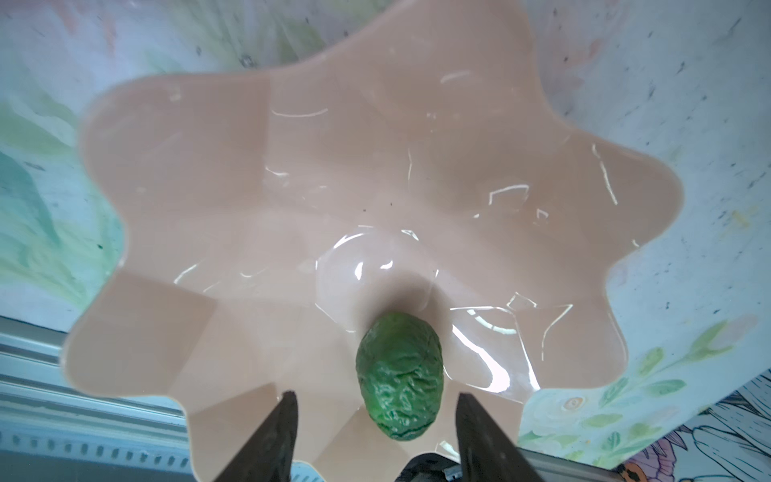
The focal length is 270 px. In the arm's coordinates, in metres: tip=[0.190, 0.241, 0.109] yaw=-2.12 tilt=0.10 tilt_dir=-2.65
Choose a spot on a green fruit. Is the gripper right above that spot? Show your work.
Green fruit: pixel (398, 376)
Going straight down, the gripper lands at: (363, 269)
Gap right in the picture ≈ 0.015 m
Gap up in the picture ≈ -0.031 m
Picture right, in the arm's axes = (cos(yaw), sin(yaw)) = (cos(-2.12), sin(-2.12)) = (-0.522, -0.853)
Picture up, in the arm's axes = (-sin(yaw), cos(yaw)) = (0.853, -0.522)
Move = gap right × picture right + gap up × picture up = 0.015 × (-0.522, -0.853) + (-0.031) × (0.853, -0.522) = (-0.034, 0.003) m
New position = tip + move = (0.190, 0.241) + (-0.034, 0.003) = (0.156, 0.244) m
Length of the move = √((-0.034)² + 0.003²) = 0.034 m
Lined up (within 0.02 m)? 0.034 ≥ 0.02, so no
